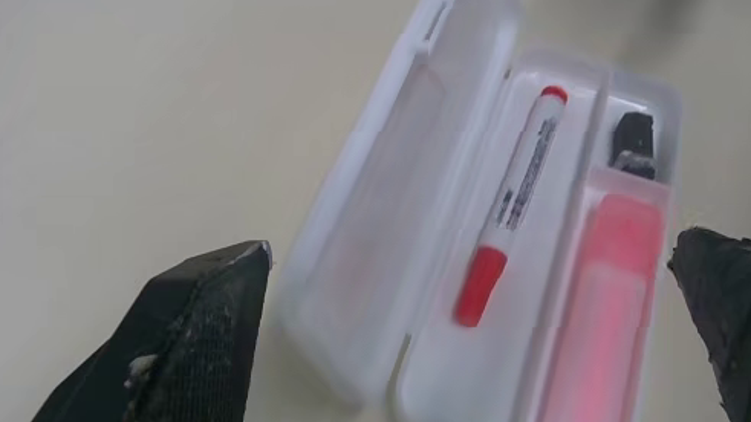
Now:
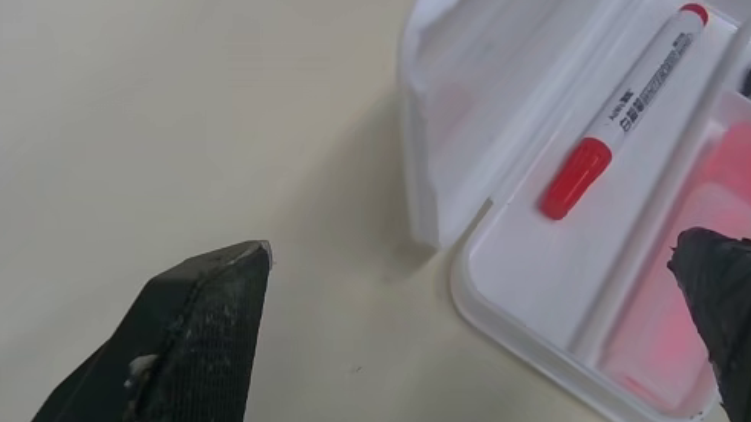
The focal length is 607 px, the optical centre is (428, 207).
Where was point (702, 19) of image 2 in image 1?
[562, 99]
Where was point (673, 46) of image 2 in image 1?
[539, 135]
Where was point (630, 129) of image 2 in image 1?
[517, 226]
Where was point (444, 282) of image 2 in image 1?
[387, 413]
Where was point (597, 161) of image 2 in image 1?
[493, 266]
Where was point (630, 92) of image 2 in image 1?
[511, 191]
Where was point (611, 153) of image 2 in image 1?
[504, 255]
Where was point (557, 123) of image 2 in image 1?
[455, 236]
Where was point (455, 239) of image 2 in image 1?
[386, 379]
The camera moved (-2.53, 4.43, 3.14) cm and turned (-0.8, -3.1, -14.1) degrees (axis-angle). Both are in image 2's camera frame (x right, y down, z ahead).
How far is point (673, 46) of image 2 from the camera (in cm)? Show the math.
In image 1: (539, 135)
Lens distortion: small
Without the rotation = (539, 135) rotated by (0.8, 3.1, 14.1) degrees = (589, 159)
Disparity in y = 159 - 46 = 113 px
Pixels from centre = 159 - 207 = -48 px
Depth = (focal length * move down - pixels from centre * move ahead) / disparity = (607 * 4.43 - (-48) * 3.14) / 113 = (2689.01 - (-150.72)) / 113 = 2839.73 / 113 = 25.1 cm
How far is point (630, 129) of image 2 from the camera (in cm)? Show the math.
In image 1: (517, 226)
Lens distortion: small
Without the rotation = (517, 226) rotated by (0.8, 3.1, 14.1) degrees = (544, 243)
Disparity in y = 243 - 129 = 114 px
Pixels from centre = 243 - 207 = 36 px
Depth = (focal length * move down - pixels from centre * move ahead) / disparity = (607 * 4.43 - 36 * 3.14) / 114 = (2689.01 - 113.04) / 114 = 2575.97 / 114 = 22.6 cm
